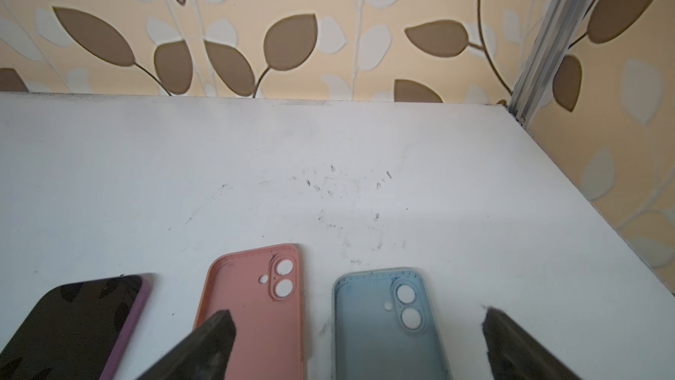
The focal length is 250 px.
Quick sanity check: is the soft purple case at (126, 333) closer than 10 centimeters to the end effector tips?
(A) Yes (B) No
B
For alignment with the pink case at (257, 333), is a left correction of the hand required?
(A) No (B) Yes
B
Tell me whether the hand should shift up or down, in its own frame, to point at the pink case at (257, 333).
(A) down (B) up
A
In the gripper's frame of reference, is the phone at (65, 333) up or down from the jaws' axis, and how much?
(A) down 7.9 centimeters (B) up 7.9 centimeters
A
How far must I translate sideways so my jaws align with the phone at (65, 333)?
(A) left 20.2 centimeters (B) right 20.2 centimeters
A
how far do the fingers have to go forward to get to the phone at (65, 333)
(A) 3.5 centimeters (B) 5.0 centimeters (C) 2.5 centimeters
B
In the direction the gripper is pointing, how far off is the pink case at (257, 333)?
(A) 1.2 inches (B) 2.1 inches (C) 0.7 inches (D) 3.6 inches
B
